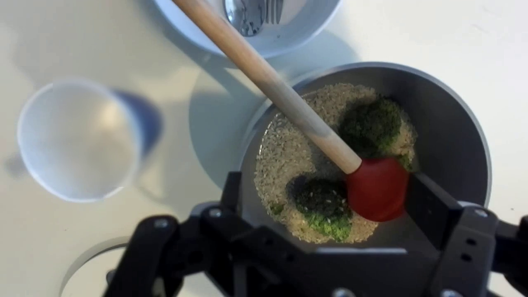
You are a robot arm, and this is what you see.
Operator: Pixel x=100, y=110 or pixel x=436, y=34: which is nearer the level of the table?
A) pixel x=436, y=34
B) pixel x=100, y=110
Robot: A) pixel x=436, y=34
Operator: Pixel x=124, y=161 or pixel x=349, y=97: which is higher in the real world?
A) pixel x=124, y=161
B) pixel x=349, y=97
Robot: A) pixel x=124, y=161
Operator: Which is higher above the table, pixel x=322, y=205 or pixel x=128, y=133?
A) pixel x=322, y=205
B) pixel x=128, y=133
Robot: B) pixel x=128, y=133
